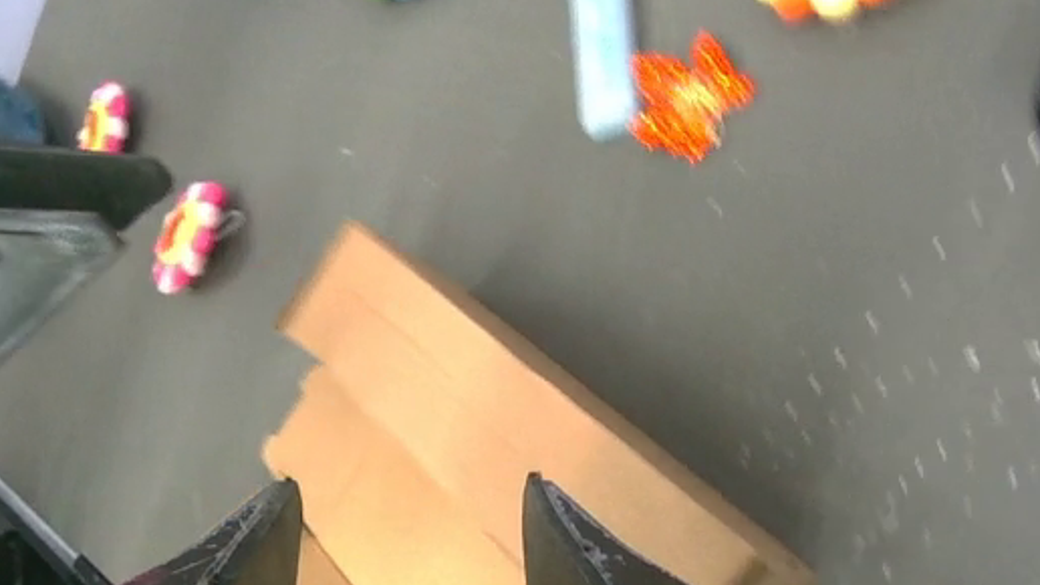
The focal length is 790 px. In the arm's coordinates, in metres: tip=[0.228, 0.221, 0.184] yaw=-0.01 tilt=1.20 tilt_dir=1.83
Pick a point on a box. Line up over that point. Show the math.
Box: pixel (492, 422)
Spot straight below the gripper: (683, 540)
Gap right in the picture ≈ -0.026 m
Gap up in the picture ≈ 0.031 m
Picture right, in the arm's axes = (cos(yaw), sin(yaw)) = (cos(-0.01), sin(-0.01)) = (1.000, -0.010)
Picture up, in the arm's axes = (-sin(yaw), cos(yaw)) = (0.010, 1.000)
Move = gap right × picture right + gap up × picture up = -0.026 × (1.000, -0.010) + 0.031 × (0.010, 1.000) = (-0.026, 0.031) m
Target = tip + move = (0.228, 0.221) + (-0.026, 0.031) = (0.202, 0.252) m
Distance to move = √((-0.026)² + 0.031²) = 0.040 m
Lined up to begin with (within 0.02 m)? 0.040 ≥ 0.02, so no
